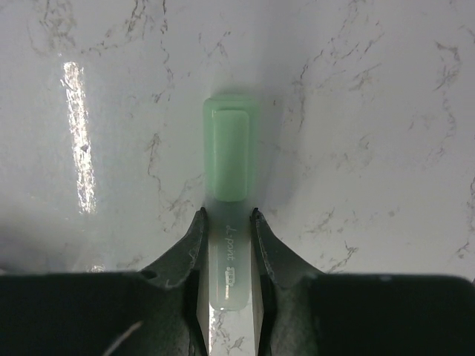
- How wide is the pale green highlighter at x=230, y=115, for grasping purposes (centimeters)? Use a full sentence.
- The breadth of the pale green highlighter at x=230, y=115 is about 2.4 centimeters.
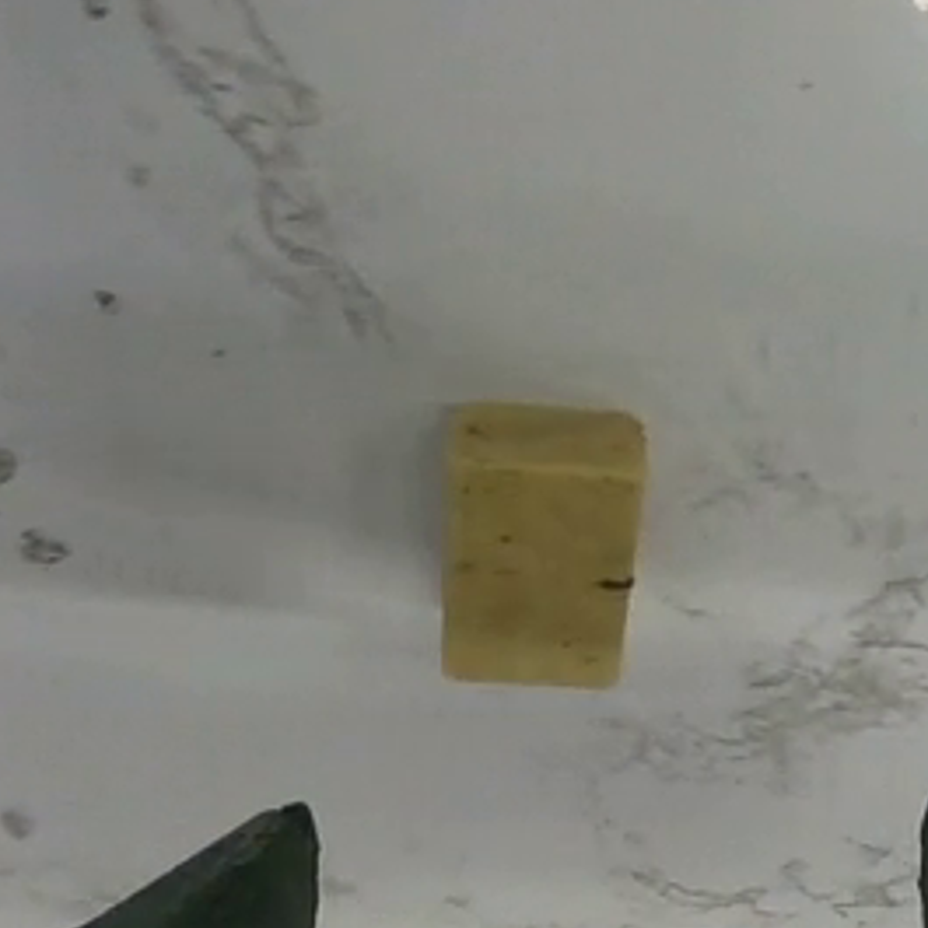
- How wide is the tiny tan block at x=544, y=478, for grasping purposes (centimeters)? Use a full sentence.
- The breadth of the tiny tan block at x=544, y=478 is about 2.1 centimeters.
